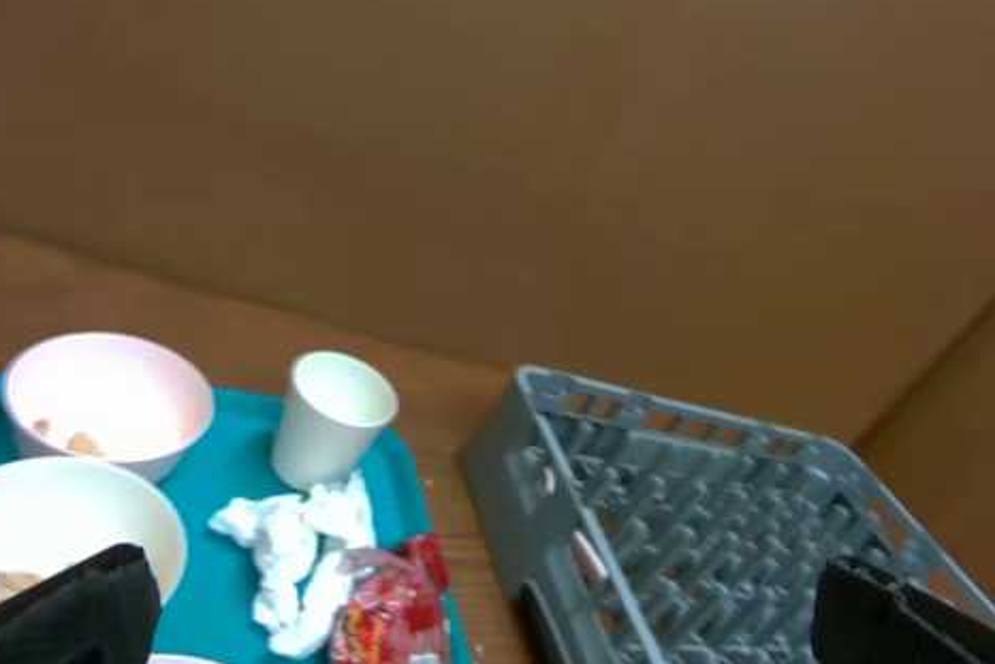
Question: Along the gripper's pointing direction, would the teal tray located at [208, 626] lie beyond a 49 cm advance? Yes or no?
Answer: No

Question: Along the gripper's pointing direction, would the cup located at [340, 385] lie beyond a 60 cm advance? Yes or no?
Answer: No

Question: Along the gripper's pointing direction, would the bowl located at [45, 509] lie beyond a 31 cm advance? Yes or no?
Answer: No

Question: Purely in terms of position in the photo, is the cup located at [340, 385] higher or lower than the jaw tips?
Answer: Higher

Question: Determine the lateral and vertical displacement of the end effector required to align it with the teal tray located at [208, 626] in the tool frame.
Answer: 6.2 in to the left; 9.8 in down

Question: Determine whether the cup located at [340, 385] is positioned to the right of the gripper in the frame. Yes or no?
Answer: No

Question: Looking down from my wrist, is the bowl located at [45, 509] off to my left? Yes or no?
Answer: Yes

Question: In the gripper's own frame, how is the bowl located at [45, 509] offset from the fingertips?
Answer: 9.3 in to the left; 6.8 in down; 8.6 in forward

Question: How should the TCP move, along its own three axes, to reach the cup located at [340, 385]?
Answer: 4.3 in to the left; 7.3 in down; 14.6 in forward

